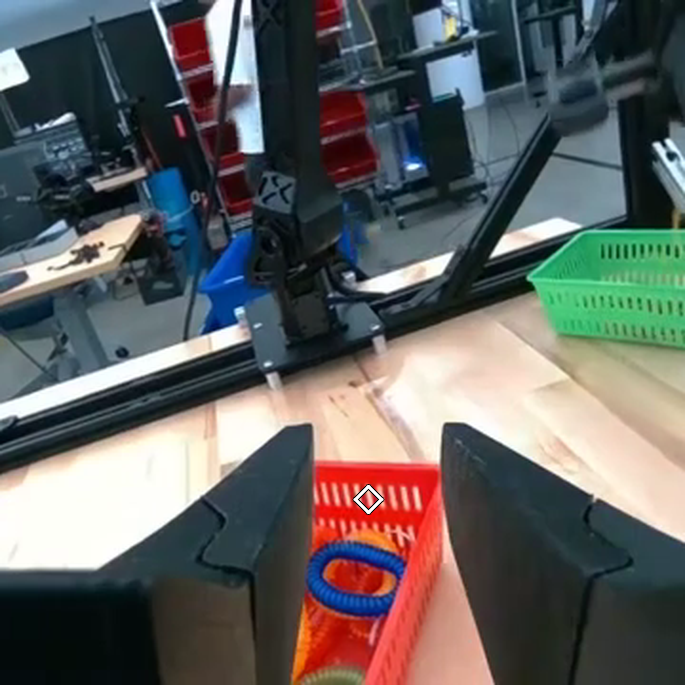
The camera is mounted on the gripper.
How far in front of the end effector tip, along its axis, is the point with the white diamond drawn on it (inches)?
7.8 inches
